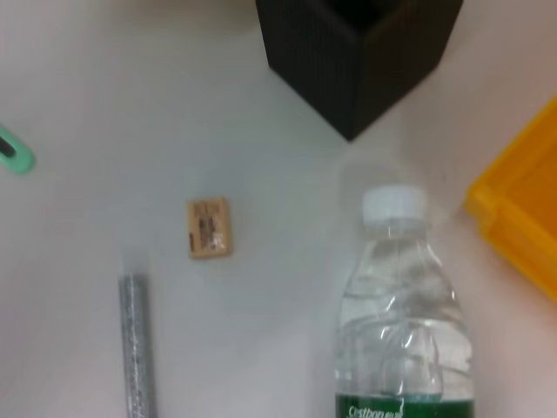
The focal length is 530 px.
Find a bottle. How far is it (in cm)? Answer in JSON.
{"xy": [405, 305], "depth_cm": 22.3}
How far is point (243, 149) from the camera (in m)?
0.305
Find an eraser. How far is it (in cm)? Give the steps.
Pixel: (210, 226)
Edges: (207, 199), (211, 258)
Span in pixels = √((211 - 207)² + (258 - 199)²) = 59 px
Actual span ≈ 3.2 cm
Depth = focal length × actual span / span in pixels = 530 × 3.2 / 59 = 28.7 cm
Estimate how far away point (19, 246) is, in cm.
30.2
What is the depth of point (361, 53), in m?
0.218
